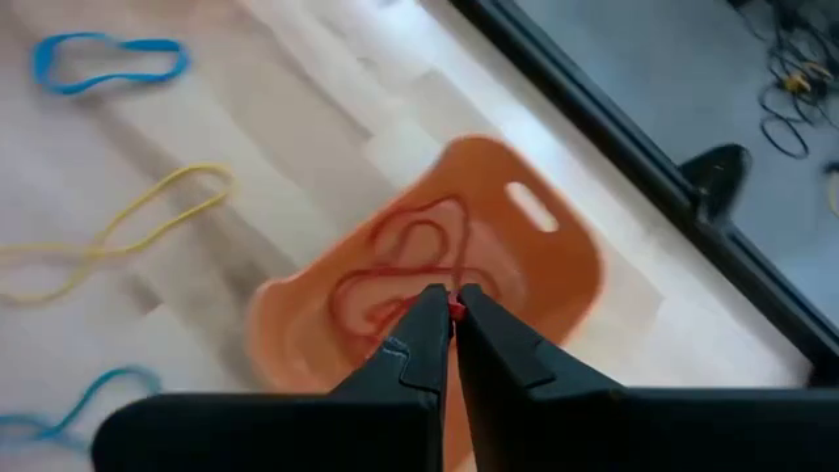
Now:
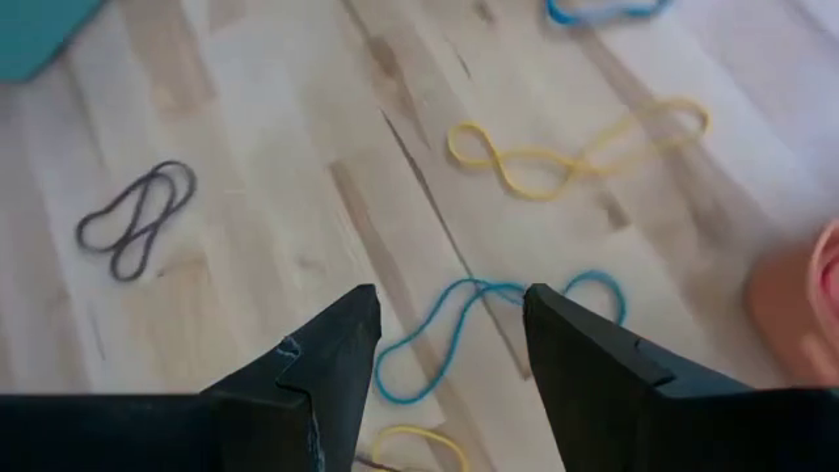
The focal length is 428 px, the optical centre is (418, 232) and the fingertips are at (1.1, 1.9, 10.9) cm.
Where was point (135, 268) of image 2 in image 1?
out of view
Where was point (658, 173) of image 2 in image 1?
[188, 241]
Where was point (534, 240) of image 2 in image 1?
[42, 351]
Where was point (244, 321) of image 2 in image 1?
out of view
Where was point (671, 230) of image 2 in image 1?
[206, 297]
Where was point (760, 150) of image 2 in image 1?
[283, 201]
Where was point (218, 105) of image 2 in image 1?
out of view
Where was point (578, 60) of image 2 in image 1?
[89, 136]
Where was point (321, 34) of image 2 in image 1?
out of view
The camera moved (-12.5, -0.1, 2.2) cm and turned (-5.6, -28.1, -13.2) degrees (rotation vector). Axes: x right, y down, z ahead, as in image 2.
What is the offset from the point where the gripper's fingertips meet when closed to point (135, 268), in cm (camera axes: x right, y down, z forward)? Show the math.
In image 1: out of view, so can't triangulate
Estimated depth: about 25.5 cm
Right of the camera = (x - centre x) * depth / focal length = (135 - 418) * 25.5 / 428 = -16.9 cm
Down from the camera = (y - centre y) * depth / focal length = (268 - 232) * 25.5 / 428 = 2.1 cm
From the fingertips = (right, down, depth) - fingertips = (-16.9, 2.1, 25.5) - (1.1, 1.9, 10.9) = (-18.0, 0.2, 14.6) cm
Between the fingers? no
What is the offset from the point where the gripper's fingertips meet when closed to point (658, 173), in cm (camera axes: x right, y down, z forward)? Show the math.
In image 1: (188, 241)
Lens distortion: small
With the camera's turn undone = (188, 241) rotated by (5.6, 28.1, 13.2) degrees = (423, 176)
Disparity in x = 423 - 658 = -235 px
Pixels from centre = 423 - 418 = 5 px
Depth = (focal length * move right - pixels from centre * move ahead) / disparity = (428 * (-12.5) - 5 * 2.2) / (-235) = (-5350 - 11) / (-235) = -5361 / (-235) = 22.8 cm
Right of the camera: about 13.0 cm
Down from the camera: about -3.2 cm
From the fingertips = (right, down, depth) - fingertips = (13.0, -3.2, 22.8) - (1.1, 1.9, 10.9) = (11.9, -5.1, 11.9) cm
Between the fingers? no
